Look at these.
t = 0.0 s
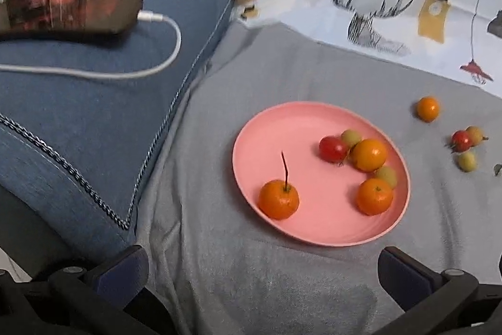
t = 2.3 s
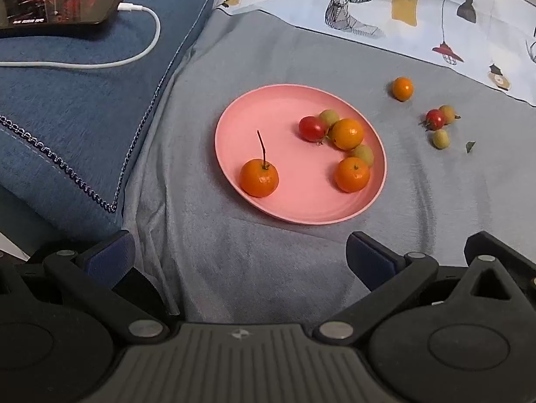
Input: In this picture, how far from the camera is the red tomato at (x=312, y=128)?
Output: approximately 37.5 centimetres
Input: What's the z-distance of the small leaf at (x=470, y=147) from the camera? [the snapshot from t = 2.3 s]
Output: approximately 40.8 centimetres
